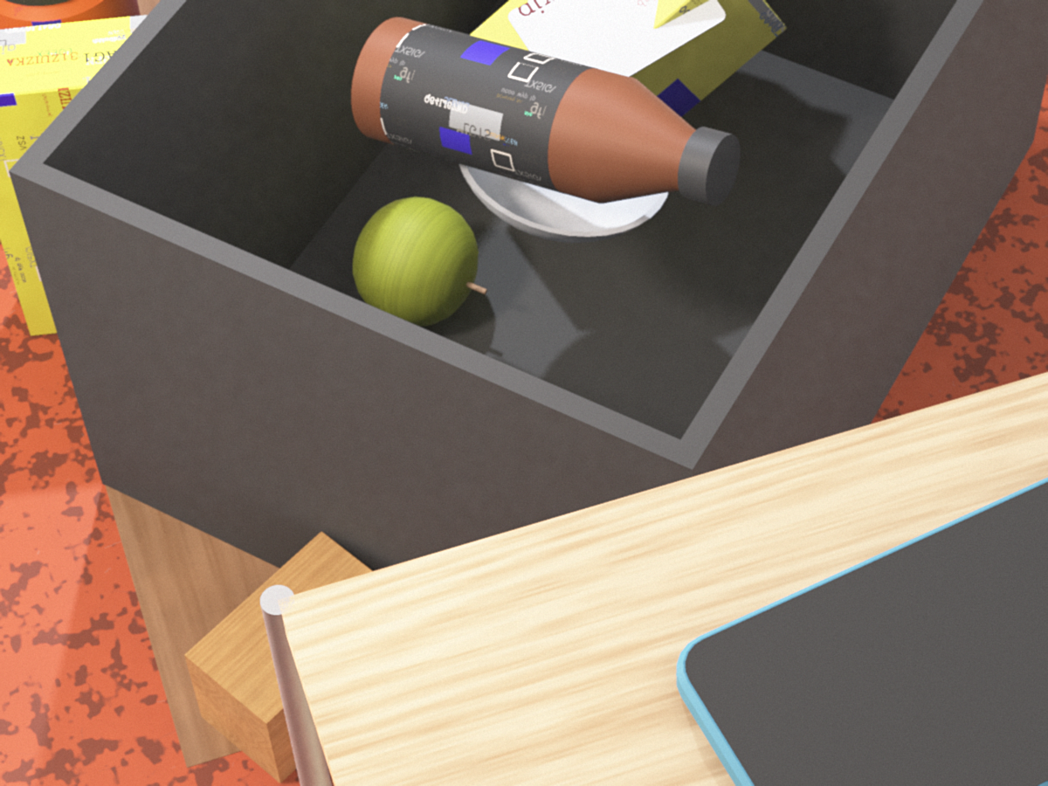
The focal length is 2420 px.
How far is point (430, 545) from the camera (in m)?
1.003
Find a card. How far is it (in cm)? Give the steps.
Pixel: (608, 31)
Endpoints: (520, 37), (692, 37)
Size in pixels = 692 - 520 = 172 px
Actual size: about 7.8 cm
Depth = focal length * actual size / size in pixels = 2420 * 7.8 / 172 = 109.7 cm
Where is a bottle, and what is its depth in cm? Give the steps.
Pixel: (533, 118)
Endpoints: (354, 71), (737, 172)
Size in pixels = sqrt((737 - 354)^2 + (172 - 71)^2) = 396 px
Actual size: about 17.3 cm
Depth = focal length * actual size / size in pixels = 2420 * 17.3 / 396 = 105.7 cm
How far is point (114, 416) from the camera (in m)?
1.065
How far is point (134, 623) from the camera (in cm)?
108.1
